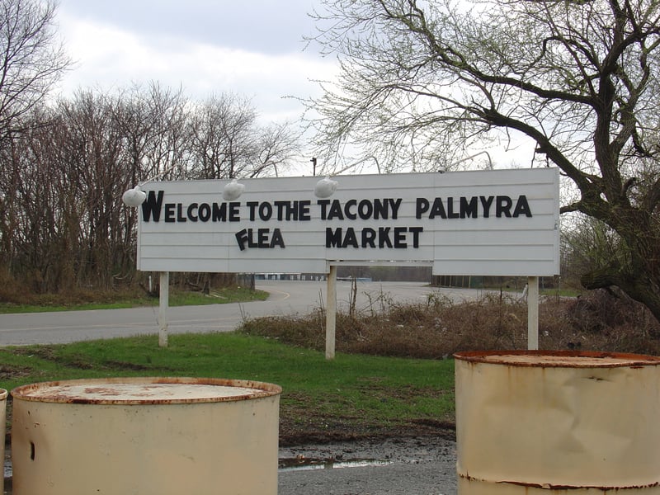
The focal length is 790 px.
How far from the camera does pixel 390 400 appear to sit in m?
9.96

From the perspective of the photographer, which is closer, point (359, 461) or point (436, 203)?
point (359, 461)

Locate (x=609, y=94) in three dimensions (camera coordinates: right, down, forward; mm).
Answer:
(4529, -2482, 12836)

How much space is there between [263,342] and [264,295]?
1015 inches

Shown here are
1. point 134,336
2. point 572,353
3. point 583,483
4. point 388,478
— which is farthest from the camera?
point 134,336

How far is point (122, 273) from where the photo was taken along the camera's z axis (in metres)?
36.4

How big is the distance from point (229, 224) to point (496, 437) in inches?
397

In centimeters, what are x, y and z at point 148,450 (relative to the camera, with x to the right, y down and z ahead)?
(-79, 88, 345)

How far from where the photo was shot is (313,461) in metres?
7.30

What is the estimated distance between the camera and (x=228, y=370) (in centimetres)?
1194

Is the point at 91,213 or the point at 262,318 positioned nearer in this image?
the point at 262,318

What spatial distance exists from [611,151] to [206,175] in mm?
32006

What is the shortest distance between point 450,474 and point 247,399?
3786mm

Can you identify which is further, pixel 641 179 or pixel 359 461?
pixel 641 179

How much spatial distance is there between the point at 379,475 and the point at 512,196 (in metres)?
6.51

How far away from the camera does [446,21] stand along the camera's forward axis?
44.8 ft

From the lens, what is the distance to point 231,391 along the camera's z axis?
4406 millimetres

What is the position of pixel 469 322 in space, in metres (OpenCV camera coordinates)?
(2.78, 1.49, 15.75)

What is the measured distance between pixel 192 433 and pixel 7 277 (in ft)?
92.7

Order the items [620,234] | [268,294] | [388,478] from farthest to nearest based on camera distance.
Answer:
1. [268,294]
2. [620,234]
3. [388,478]

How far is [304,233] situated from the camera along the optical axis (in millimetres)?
13320

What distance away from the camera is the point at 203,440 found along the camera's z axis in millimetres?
3537

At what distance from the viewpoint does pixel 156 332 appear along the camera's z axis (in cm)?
1795
